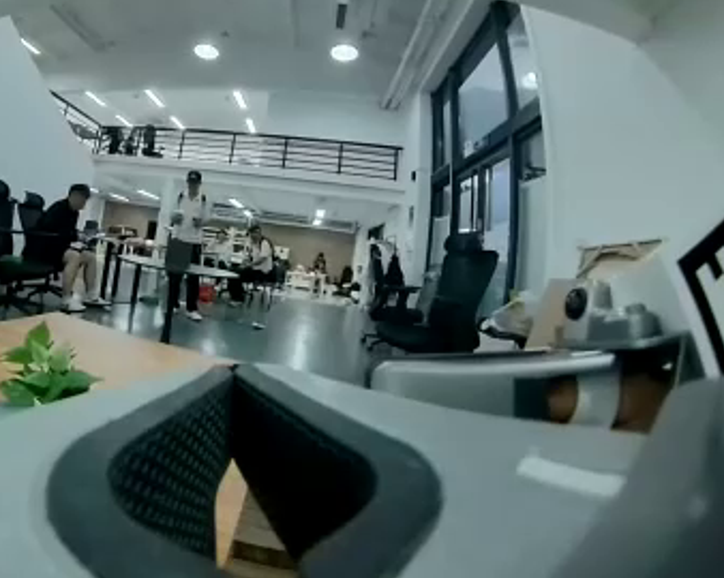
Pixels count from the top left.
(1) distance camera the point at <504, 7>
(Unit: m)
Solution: around 3.52 m
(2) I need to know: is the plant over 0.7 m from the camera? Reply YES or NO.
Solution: NO
